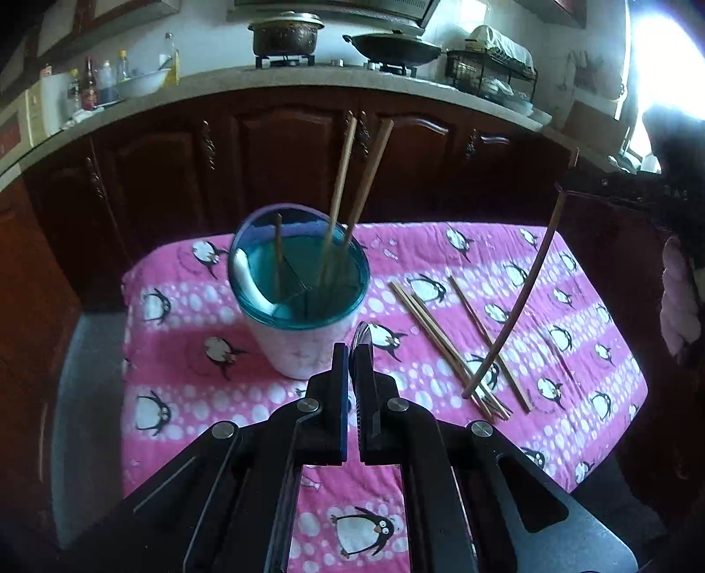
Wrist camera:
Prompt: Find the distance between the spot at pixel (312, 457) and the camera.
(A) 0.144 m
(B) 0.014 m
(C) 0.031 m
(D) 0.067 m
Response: (D)

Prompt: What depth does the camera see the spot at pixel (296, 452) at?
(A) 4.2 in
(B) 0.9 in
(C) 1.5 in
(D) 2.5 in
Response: (D)

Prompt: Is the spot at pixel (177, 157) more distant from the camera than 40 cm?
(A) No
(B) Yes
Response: (B)

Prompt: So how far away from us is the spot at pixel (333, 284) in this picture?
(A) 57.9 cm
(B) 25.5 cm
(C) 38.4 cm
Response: (B)

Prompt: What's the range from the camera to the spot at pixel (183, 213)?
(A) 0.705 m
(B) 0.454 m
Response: (A)

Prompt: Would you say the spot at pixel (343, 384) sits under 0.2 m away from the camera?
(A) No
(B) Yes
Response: (B)

